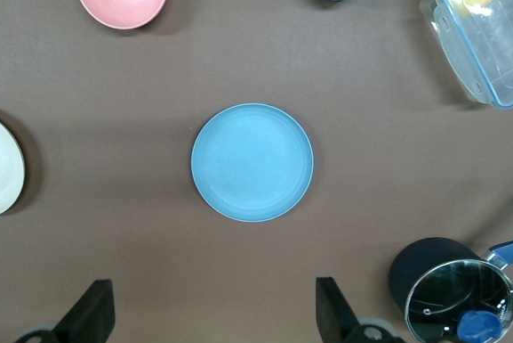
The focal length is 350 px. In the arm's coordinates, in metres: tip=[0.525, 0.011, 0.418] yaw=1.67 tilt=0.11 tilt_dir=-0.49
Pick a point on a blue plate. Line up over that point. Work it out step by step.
Blue plate: at (252, 155)
Where the gripper would land: (245, 140)
Offset right in the picture ≈ 0.013 m
Offset up in the picture ≈ -0.025 m
Picture right, in the arm's axes = (cos(yaw), sin(yaw)) = (cos(1.67), sin(1.67)) = (-0.099, 0.995)
Picture up, in the arm's axes = (-sin(yaw), cos(yaw)) = (-0.995, -0.099)
Move = offset right × picture right + offset up × picture up = 0.013 × (-0.099, 0.995) + (-0.025) × (-0.995, -0.099) = (0.024, 0.015) m
New position = tip + move = (0.525, 0.011) + (0.024, 0.015) = (0.549, 0.026) m
Distance to move = √(0.024² + 0.015²) = 0.028 m
Lined up already (within 0.02 m)? 0.028 ≥ 0.02, so no
